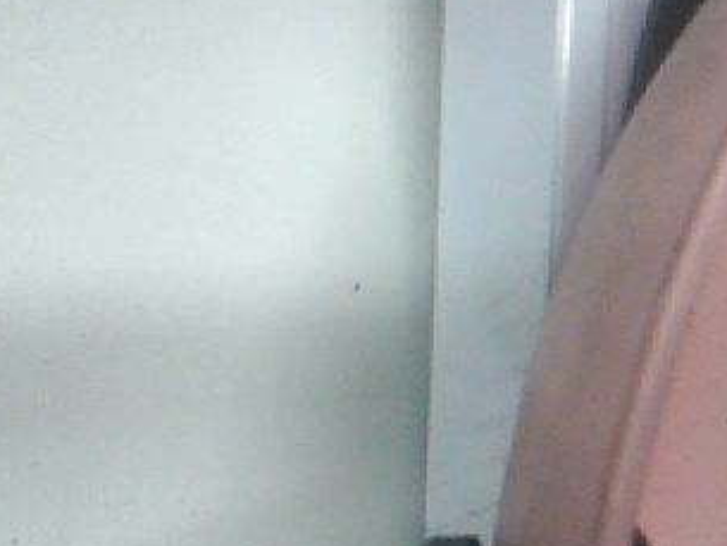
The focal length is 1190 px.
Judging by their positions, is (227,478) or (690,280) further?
(227,478)

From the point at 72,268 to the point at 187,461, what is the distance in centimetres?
3.3

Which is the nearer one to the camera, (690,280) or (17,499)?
(690,280)

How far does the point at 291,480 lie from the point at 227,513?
0.011 meters

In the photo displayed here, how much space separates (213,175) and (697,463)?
0.083 metres

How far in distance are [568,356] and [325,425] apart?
9.3 centimetres

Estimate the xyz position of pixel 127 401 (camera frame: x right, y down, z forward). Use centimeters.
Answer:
(-3.3, 1.8, 17.4)

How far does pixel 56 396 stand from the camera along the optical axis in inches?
6.67

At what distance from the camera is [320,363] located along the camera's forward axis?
18.7 cm

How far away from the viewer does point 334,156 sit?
184mm

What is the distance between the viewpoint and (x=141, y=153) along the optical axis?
0.562 ft

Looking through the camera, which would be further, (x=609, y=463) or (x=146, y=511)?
(x=146, y=511)

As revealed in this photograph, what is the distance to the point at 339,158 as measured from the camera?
184 mm

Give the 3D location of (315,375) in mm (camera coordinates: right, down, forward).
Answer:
(-7, 16, 187)

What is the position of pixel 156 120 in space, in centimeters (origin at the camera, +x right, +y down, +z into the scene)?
(-2.8, -2.1, 17.2)

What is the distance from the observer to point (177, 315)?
176 mm

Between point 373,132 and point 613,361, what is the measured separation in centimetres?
10.0

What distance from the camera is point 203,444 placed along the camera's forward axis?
0.179 metres

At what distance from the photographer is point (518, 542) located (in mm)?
100

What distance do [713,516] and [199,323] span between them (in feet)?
0.266

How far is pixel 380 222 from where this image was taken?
0.622 feet
